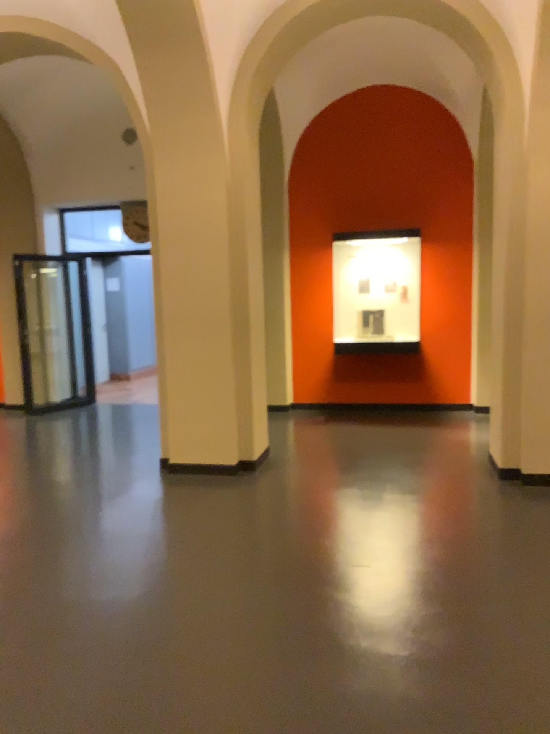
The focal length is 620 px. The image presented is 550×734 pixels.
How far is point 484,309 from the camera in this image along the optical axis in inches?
182

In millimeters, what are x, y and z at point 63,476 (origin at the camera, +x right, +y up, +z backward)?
(-1676, -930, -4906)

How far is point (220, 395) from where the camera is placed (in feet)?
16.2

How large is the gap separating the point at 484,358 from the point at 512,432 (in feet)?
1.94

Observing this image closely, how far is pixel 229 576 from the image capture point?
317 centimetres

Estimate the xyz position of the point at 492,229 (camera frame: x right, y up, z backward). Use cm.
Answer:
(159, 94, -448)

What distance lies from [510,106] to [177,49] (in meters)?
2.33

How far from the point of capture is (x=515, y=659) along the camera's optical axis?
241 cm

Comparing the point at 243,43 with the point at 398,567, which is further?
the point at 243,43

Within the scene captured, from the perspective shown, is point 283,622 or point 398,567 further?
point 398,567

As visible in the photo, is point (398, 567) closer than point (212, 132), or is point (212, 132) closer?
point (398, 567)

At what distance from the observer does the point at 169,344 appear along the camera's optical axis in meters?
4.80

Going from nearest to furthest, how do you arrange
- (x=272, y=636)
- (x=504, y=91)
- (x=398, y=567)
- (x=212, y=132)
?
(x=272, y=636) < (x=398, y=567) < (x=504, y=91) < (x=212, y=132)

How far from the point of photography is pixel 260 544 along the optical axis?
355 cm

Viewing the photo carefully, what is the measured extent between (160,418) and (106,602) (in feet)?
6.88

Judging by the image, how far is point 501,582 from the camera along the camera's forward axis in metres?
3.05

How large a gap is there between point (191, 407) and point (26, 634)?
2418mm

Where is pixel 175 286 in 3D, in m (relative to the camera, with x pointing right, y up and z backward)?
(-0.76, 0.55, -4.74)

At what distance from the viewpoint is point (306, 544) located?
3537 mm

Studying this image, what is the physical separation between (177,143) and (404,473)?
3.01m

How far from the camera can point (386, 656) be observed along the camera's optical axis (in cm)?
245

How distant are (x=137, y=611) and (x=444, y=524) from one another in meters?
1.91

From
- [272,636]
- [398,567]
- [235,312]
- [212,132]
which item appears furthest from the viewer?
[235,312]
